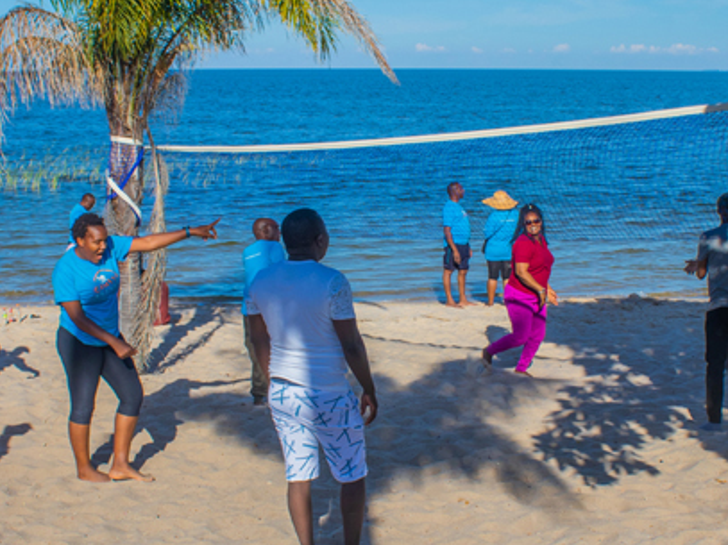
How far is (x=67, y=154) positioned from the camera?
138 feet

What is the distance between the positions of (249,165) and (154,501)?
29.5 m

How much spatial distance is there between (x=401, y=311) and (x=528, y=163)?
24015 millimetres

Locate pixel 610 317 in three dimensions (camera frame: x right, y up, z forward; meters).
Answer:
(3.21, -0.58, 11.40)

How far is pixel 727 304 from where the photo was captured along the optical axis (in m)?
6.54

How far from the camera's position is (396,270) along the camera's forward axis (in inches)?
638

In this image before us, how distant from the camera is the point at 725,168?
30679 mm

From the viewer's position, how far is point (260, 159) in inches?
1473

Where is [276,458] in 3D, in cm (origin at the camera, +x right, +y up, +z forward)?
(-65, -139, 665)

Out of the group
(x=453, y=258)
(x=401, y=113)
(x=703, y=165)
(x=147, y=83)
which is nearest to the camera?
(x=147, y=83)

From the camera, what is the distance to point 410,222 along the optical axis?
2111 centimetres

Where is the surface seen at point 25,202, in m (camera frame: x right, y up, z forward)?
(-9.25, 1.91, 24.54)

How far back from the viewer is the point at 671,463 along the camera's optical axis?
6.27 metres

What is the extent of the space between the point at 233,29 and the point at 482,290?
7.50 metres

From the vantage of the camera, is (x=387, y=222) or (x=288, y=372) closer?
(x=288, y=372)

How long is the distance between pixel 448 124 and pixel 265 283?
185ft

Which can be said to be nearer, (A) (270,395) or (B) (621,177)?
(A) (270,395)

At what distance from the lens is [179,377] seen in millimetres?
8838

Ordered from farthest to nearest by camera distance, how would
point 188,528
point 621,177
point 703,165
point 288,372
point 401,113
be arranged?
point 401,113 > point 703,165 > point 621,177 > point 188,528 > point 288,372

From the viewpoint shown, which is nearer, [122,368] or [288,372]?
[288,372]

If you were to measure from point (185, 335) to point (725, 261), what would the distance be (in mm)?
6407

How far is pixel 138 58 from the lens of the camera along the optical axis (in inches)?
326

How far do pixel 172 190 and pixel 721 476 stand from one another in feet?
79.8
